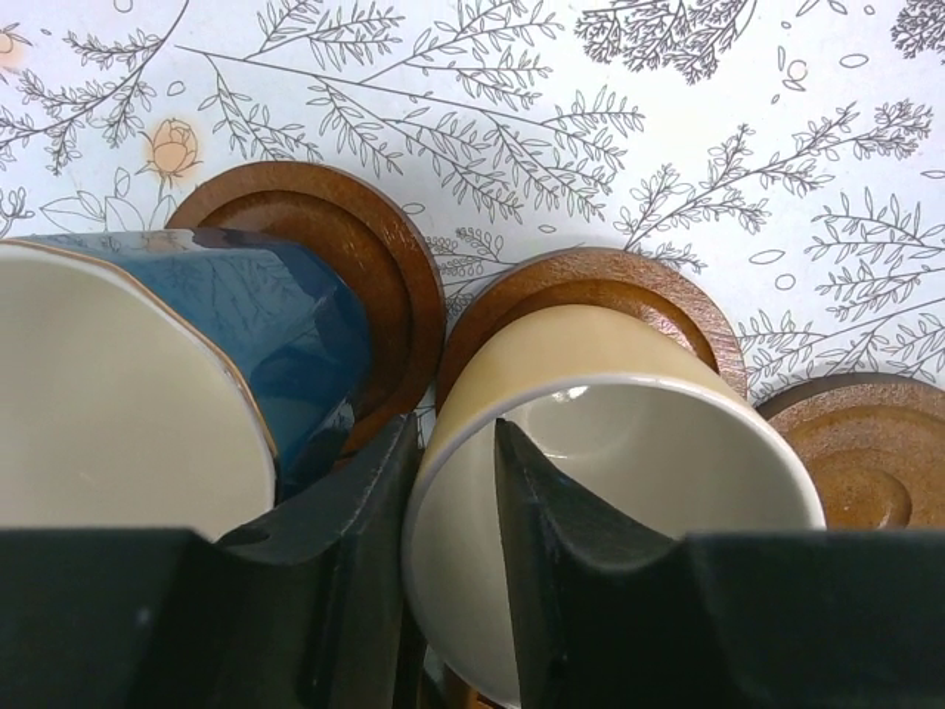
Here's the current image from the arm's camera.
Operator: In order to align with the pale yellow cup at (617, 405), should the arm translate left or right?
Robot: right
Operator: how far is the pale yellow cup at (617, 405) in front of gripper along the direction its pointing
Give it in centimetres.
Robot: 3.5 cm
